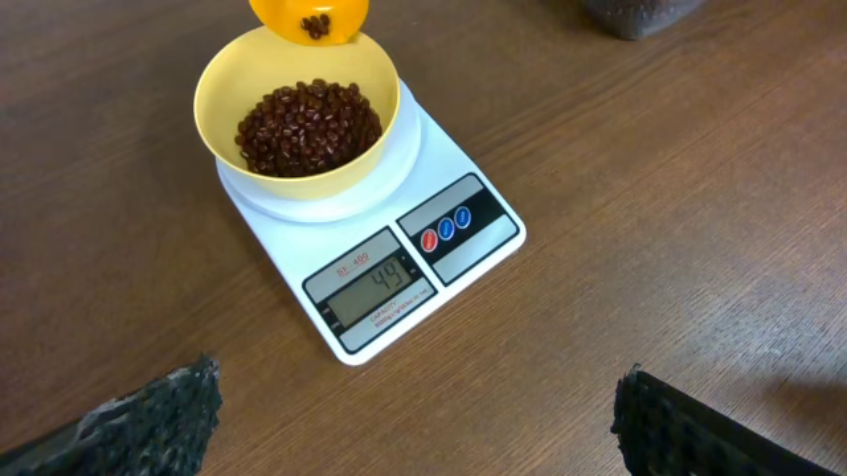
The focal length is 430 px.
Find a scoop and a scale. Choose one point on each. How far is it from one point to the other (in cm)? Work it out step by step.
Scoop: pixel (289, 31), depth ≈ 24.2 cm
Scale: pixel (380, 249), depth ≈ 28.3 cm
Gap across the image ≈ 13.3 cm
Depth gap = 28.3 - 24.2 = 4.1 cm
Distance = √(gap across the image² + depth gap²) = √(13.3² + 4.1²) = 13.9 cm
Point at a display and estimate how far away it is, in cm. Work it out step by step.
Pixel: (387, 278)
Opposite edges: (336, 315), (401, 267)
Size in the image = √((401 - 336)² + (315 - 267)²) = 81 px
True size ≈ 5.1 cm
Depth = focal length · true size / size in the image = 430 · 5.1 / 81 = 27.1 cm
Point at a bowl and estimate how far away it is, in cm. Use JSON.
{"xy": [260, 64], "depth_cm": 28.1}
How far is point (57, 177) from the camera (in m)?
0.318
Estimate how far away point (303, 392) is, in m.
0.265
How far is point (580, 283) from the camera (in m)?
0.302
